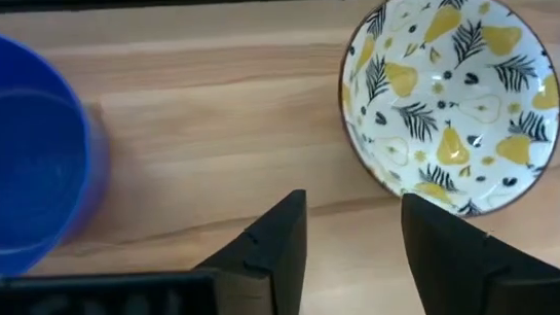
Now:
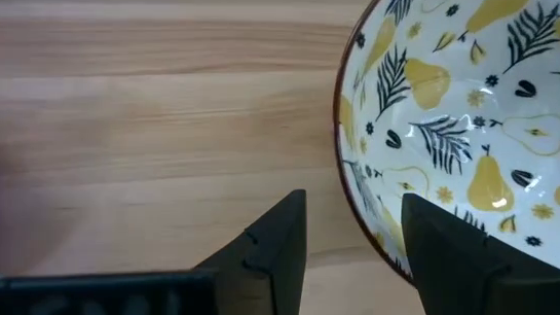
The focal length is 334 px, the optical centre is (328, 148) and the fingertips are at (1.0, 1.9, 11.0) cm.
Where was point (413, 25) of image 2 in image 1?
[387, 39]
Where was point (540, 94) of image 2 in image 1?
[481, 81]
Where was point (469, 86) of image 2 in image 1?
[432, 80]
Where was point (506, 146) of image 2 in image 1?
[461, 120]
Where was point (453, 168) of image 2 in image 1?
[425, 137]
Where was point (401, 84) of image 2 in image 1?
[383, 80]
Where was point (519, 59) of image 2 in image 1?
[463, 58]
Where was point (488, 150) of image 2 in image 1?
[449, 123]
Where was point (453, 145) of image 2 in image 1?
[424, 121]
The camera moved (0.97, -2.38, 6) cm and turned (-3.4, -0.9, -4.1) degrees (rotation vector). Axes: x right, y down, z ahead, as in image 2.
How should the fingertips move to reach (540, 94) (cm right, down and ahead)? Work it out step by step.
Match in image 1: (481, 81)
Lens distortion: small
Corrected for the turn = (481, 81) rotated by (3.4, 0.9, 4.1) degrees = (495, 71)
Parallax in x = 495 − 540 = -45 px
Pixels from centre = 495 − 328 = 167 px
Depth = (focal length × move right − pixels from centre × move ahead) / parallax = (334 × 0.97 − 167 × 6) / (-45) = (323.98 − 1002) / (-45) = -678.02 / (-45) = 15.1 cm
Right of the camera = (x − centre x) × depth / focal length = (540 − 328) × 15.1 / 334 = 9.6 cm
Down from the camera = (y − centre y) × depth / focal length = (94 − 148) × 15.1 / 334 = -2.4 cm
From the fingertips = (right, down, depth) − fingertips = (9.6, -2.4, 15.1) − (1.0, 1.9, 11.0) = (8.6, -4.3, 4.1) cm
Is that point where the fingertips would close? no
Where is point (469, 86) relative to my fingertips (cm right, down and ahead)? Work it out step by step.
Match in image 1: (432, 80)
Lens distortion: small
Corrected for the turn = (432, 80) rotated by (3.4, 0.9, 4.1) degrees = (445, 67)
Parallax in x = 445 − 469 = -24 px
Pixels from centre = 445 − 328 = 117 px
Depth = (focal length × move right − pixels from centre × move ahead) / parallax = (334 × 0.97 − 117 × 6) / (-24) = (323.98 − 702) / (-24) = -378.02 / (-24) = 15.8 cm
Right of the camera = (x − centre x) × depth / focal length = (469 − 328) × 15.8 / 334 = 6.7 cm
Down from the camera = (y − centre y) × depth / focal length = (86 − 148) × 15.8 / 334 = -2.9 cm
From the fingertips = (right, down, depth) − fingertips = (6.7, -2.9, 15.8) − (1.0, 1.9, 11.0) = (5.7, -4.8, 4.8) cm
Is that point where the fingertips would close? no
